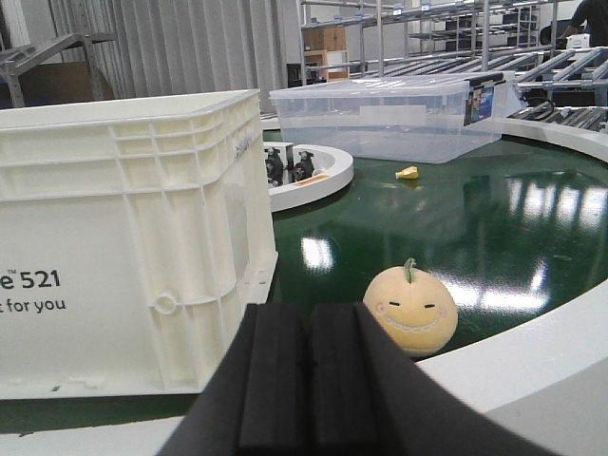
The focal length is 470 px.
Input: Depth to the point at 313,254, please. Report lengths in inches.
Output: 25.2 inches.
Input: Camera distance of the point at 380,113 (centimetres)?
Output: 109.4 centimetres.
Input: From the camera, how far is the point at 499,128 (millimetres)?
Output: 1163 millimetres.
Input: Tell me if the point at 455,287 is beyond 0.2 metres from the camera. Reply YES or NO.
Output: YES.
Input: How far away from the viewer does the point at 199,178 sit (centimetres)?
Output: 32.7 centimetres.
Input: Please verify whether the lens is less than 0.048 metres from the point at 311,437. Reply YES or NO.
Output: NO.
